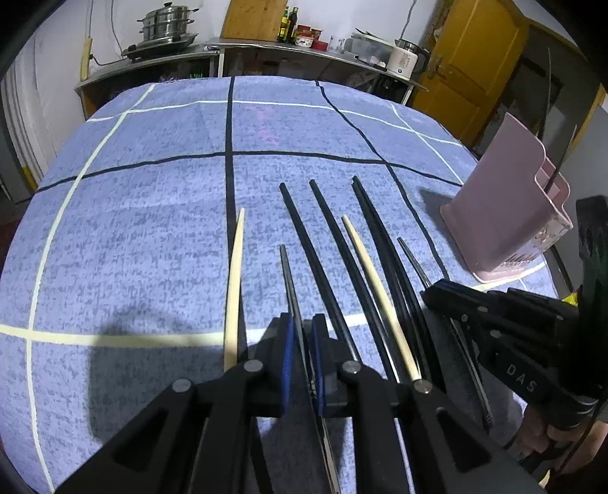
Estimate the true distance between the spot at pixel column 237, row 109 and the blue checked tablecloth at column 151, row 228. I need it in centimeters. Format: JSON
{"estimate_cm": 20.9}
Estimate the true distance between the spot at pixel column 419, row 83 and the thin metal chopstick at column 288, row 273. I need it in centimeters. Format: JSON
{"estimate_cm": 155.7}
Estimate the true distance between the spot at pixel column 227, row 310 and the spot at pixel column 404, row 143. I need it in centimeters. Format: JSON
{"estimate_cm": 33.5}
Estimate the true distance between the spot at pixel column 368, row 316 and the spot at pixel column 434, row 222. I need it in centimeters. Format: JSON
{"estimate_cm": 13.4}
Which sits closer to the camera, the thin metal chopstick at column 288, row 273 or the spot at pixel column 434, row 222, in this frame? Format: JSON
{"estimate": "thin metal chopstick at column 288, row 273"}
